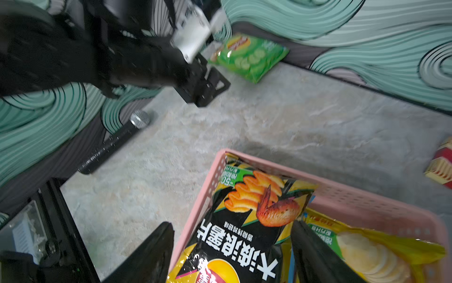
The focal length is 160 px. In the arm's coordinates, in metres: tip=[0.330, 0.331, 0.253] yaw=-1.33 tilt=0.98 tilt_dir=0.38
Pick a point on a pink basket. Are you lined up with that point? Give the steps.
Pink basket: at (366, 198)
Where the gripper would land if it went straight down: (250, 232)
Gap right in the picture ≈ 0.178 m
Gap up in the picture ≈ 0.044 m
Picture right, in the arm's axes = (cos(yaw), sin(yaw)) = (cos(-1.33), sin(-1.33)) = (0.238, -0.971)
Picture up, in the arm's axes = (-sin(yaw), cos(yaw)) = (0.971, 0.238)
Move = gap right × picture right + gap up × picture up = 0.178 × (0.238, -0.971) + 0.044 × (0.971, 0.238) = (0.085, -0.162) m
Goal = tip + move = (0.330, 0.331) + (0.085, -0.162) = (0.415, 0.169) m
Length of the move = √(0.085² + (-0.162)²) = 0.183 m
Lined up (within 0.02 m)? 0.183 ≥ 0.02, so no
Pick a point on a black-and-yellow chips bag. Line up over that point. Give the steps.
Black-and-yellow chips bag: at (244, 235)
Where the gripper would land if it went straight down: (250, 232)
Gap right in the picture ≈ -0.009 m
Gap up in the picture ≈ -0.004 m
Picture right, in the arm's axes = (cos(yaw), sin(yaw)) = (cos(-1.33), sin(-1.33)) = (0.238, -0.971)
Picture up, in the arm's axes = (-sin(yaw), cos(yaw)) = (0.971, 0.238)
Move = gap right × picture right + gap up × picture up = -0.009 × (0.238, -0.971) + (-0.004) × (0.971, 0.238) = (-0.006, 0.008) m
Goal = tip + move = (0.330, 0.331) + (-0.006, 0.008) = (0.324, 0.339) m
Length of the move = √((-0.006)² + 0.008²) = 0.010 m
Lined up to begin with (within 0.02 m)? 0.010 < 0.02, so yes
